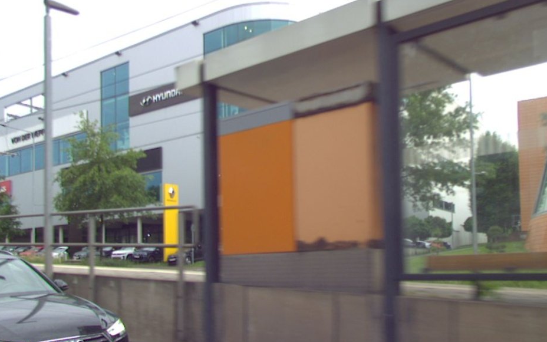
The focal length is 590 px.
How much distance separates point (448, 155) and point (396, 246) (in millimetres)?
867

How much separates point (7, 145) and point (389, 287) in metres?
76.8

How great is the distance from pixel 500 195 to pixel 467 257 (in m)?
0.59

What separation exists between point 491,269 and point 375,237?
108cm

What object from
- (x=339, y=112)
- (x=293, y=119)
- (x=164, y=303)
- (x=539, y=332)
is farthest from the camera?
(x=164, y=303)

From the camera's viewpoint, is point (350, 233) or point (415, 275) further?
point (350, 233)

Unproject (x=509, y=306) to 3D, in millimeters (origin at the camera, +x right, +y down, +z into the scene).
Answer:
(1838, 1022, 4507)

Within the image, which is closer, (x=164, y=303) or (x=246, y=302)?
(x=246, y=302)

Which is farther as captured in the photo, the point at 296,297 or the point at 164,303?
the point at 164,303

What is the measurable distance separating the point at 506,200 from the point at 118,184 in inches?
1536

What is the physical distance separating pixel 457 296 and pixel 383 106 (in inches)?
70.8

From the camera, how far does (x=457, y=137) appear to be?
15.8 feet

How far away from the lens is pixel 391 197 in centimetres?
532

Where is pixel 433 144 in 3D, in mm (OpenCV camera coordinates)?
(1362, -213, 5082)

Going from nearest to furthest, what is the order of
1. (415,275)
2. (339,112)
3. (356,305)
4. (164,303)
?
(415,275) < (356,305) < (339,112) < (164,303)

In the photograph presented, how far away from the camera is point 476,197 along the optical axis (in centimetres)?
484

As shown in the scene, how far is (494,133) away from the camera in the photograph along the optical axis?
4.70m

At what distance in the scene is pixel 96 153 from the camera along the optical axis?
44425 mm

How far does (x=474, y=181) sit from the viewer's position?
4831 mm

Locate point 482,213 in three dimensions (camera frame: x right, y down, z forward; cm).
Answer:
(169, 33, 475)

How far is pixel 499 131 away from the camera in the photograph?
15.4ft

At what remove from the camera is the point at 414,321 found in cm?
494

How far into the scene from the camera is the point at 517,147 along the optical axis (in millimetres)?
4625
